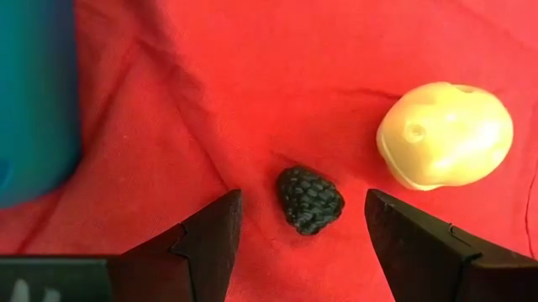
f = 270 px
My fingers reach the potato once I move 5.6 centimeters right, 2.7 centimeters up and 0.3 centimeters forward.
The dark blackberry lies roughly 0.7 centimeters from the fingertips.
